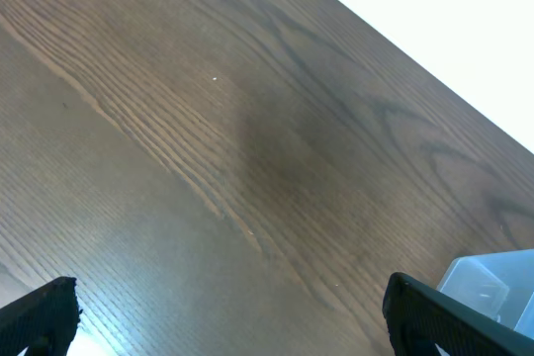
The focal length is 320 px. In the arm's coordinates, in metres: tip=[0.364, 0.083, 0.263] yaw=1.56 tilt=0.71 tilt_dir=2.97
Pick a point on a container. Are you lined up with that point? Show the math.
Container: at (489, 281)
Going straight down, the gripper lands at: (189, 266)
Error right in the image ≈ 0.365 m
Error up in the image ≈ -0.016 m
Image right, in the arm's axes = (cos(yaw), sin(yaw)) = (cos(1.56), sin(1.56)) = (0.011, 1.000)
Image up, in the arm's axes = (-sin(yaw), cos(yaw)) = (-1.000, 0.011)
Move = error right × image right + error up × image up = 0.365 × (0.011, 1.000) + (-0.016) × (-1.000, 0.011) = (0.020, 0.365) m
Target = tip + move = (0.364, 0.083) + (0.020, 0.365) = (0.384, 0.448) m
Distance to move = √(0.020² + 0.365²) = 0.366 m
Lined up (within 0.02 m)? 0.366 ≥ 0.02, so no
